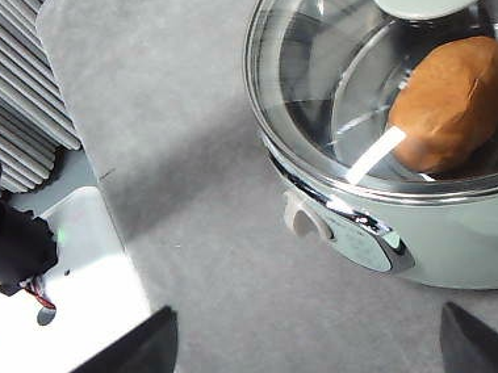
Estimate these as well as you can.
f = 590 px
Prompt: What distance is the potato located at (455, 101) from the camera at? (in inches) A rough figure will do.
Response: 13 in

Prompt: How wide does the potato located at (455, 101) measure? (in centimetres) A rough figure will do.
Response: 6 cm

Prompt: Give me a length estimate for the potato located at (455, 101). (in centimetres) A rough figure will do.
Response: 9 cm

